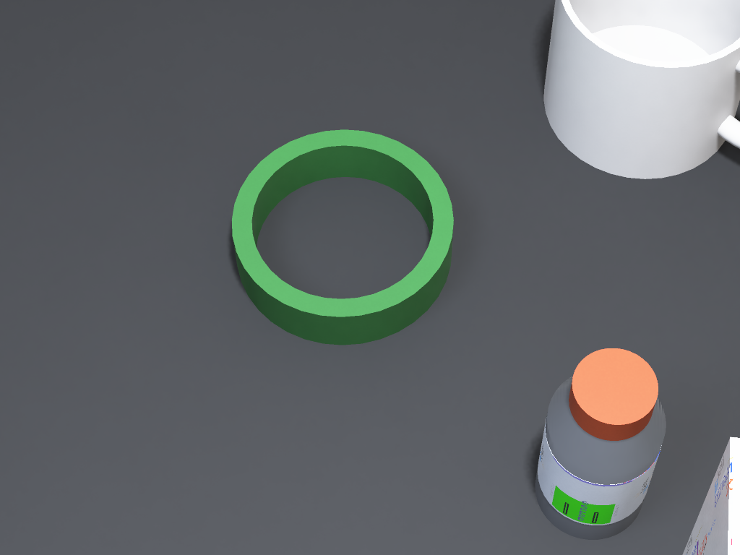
Say which is nearer to the lens: pixel (362, 146) or the bottle at (600, 445).
A) the bottle at (600, 445)
B) pixel (362, 146)
A
Say which is nearer to the lens: pixel (544, 465) or pixel (712, 134).
A) pixel (712, 134)
B) pixel (544, 465)
B
Distance, pixel (404, 151) to the bottle at (600, 445)?
A) 18.2 centimetres
B) 160.8 centimetres
C) 77.8 centimetres
D) 37.6 centimetres
A
If I'm looking through this camera, how far away is pixel (538, 294)?
A) 19.8 centimetres
B) 37.3 centimetres
C) 70.2 centimetres
D) 132.3 centimetres
C
Estimate the distance that separates pixel (129, 327) and pixel (538, 294).
A) 17.3 centimetres
B) 35.3 centimetres
C) 12.1 centimetres
D) 24.7 centimetres
A
Give the depth of pixel (261, 291) relative to the camera.
A) 14.8 centimetres
B) 68.1 centimetres
C) 31.8 centimetres
B
